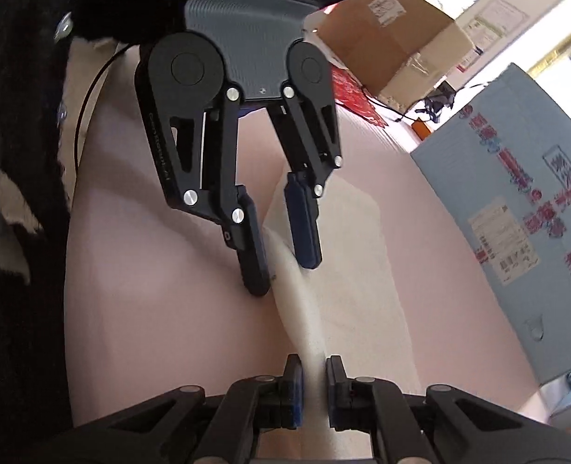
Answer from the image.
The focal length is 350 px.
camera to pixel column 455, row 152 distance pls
Approximately 21.7 inches.
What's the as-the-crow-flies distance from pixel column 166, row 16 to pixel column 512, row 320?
They're about 21.8 inches apart.
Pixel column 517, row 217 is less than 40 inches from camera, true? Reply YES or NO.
YES
